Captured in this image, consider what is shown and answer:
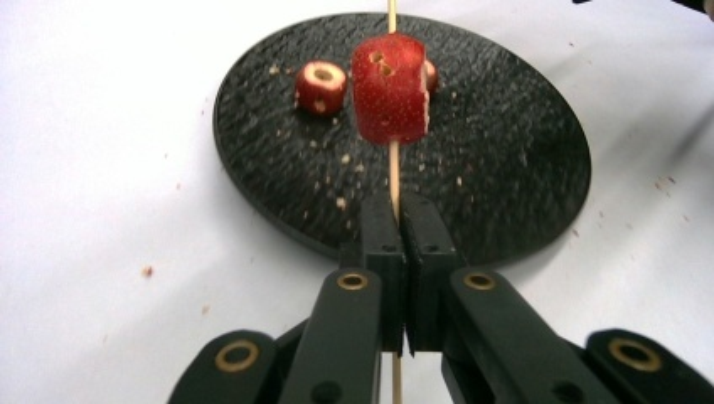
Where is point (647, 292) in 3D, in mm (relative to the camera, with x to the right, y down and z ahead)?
(143, 45, 177)

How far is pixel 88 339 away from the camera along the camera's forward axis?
0.14 metres

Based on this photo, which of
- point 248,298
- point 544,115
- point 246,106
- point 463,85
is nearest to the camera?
point 248,298

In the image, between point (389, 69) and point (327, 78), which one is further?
point (327, 78)

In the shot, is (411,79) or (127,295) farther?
(127,295)

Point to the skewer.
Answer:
[391,172]

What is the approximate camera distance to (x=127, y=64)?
0.24 m

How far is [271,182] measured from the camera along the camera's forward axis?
0.17m

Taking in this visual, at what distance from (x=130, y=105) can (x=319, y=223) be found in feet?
0.49

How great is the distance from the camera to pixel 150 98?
0.734 ft

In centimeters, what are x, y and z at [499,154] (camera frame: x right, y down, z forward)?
(8.3, -2.7, 20.9)

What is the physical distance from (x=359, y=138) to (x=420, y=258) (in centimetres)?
14.1

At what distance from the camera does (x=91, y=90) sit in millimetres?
223

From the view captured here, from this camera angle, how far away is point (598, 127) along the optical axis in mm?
252

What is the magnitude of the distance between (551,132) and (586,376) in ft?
0.65

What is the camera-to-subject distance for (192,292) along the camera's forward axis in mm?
156

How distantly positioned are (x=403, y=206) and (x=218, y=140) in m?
0.12

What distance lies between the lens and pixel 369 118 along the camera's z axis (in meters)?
0.09
